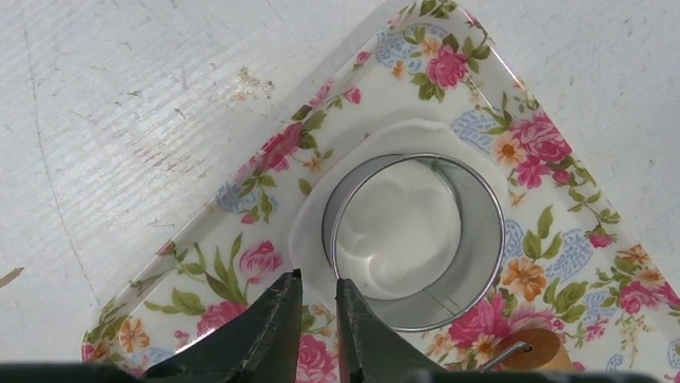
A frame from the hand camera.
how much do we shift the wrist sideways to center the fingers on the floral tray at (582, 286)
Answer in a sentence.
The arm's lateral step to align the jaws with the floral tray at (582, 286) is 0.135 m to the right.
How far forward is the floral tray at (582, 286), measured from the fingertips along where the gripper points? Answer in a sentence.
For the fingertips to be even with the floral tray at (582, 286), the arm must advance 0.048 m.
